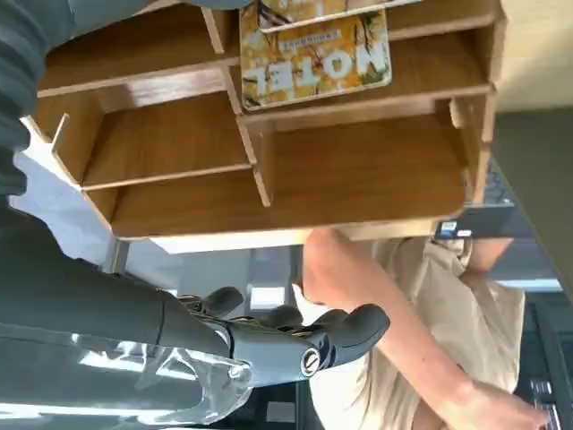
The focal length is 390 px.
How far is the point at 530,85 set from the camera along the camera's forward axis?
27.6 cm

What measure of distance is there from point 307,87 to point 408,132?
0.084m

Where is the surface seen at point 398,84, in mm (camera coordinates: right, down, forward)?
(45, -52, 156)

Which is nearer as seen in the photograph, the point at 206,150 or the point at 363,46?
the point at 363,46

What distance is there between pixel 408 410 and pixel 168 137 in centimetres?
58.9

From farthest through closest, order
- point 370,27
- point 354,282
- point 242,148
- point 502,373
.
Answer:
point 502,373
point 354,282
point 242,148
point 370,27

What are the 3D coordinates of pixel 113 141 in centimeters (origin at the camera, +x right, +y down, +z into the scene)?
(-9.9, -4.2, 22.1)

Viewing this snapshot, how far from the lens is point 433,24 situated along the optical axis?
0.437 feet

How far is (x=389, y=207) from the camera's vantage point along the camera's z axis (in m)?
0.186

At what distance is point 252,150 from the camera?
0.590 ft

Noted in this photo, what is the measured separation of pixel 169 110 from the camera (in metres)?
0.221

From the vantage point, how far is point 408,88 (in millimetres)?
154

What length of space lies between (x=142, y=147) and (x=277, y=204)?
0.081m

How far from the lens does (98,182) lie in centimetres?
20.9

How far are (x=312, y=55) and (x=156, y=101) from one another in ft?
0.397

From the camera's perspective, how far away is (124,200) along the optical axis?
0.772 ft

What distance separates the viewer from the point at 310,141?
217mm

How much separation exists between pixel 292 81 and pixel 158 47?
68mm

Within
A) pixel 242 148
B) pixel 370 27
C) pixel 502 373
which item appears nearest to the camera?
pixel 370 27

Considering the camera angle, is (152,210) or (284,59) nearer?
(284,59)

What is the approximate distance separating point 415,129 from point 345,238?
318mm

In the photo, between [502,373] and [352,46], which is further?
[502,373]

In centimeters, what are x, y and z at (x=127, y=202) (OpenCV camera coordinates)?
(-9.6, -0.7, 23.4)
